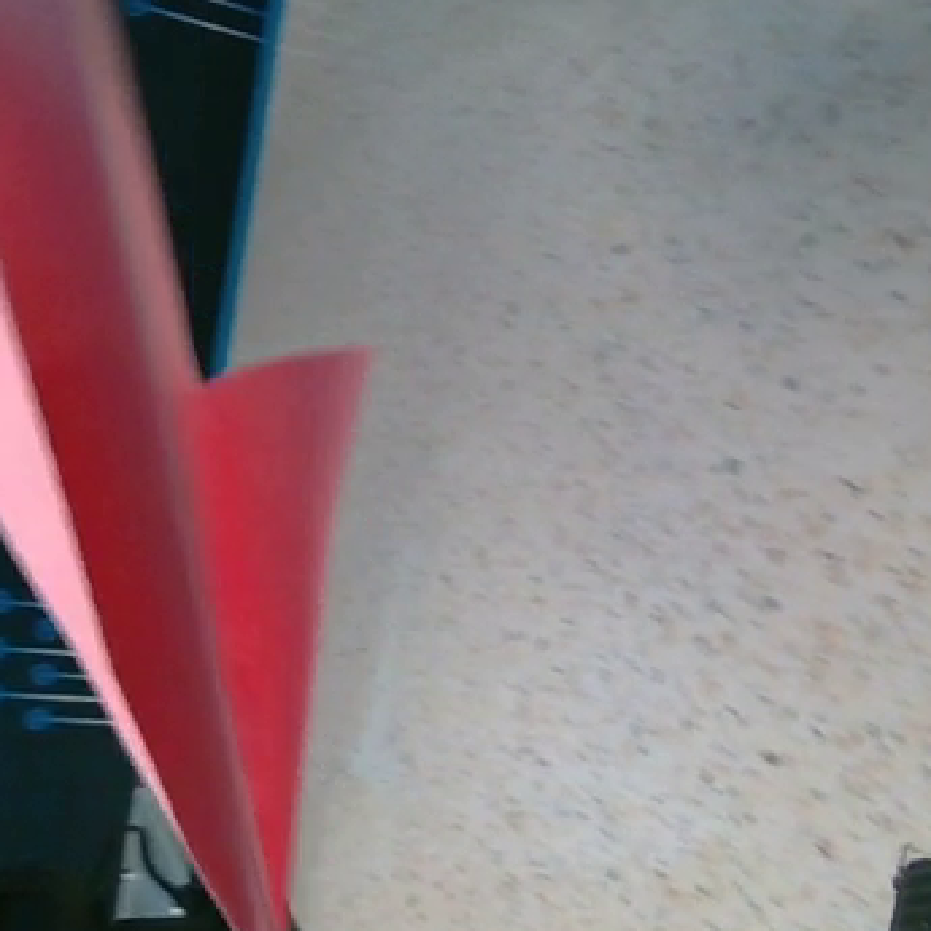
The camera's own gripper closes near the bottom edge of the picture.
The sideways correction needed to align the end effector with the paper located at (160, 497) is 2.8 centimeters left.
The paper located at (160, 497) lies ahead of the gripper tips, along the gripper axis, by 5.4 centimeters.
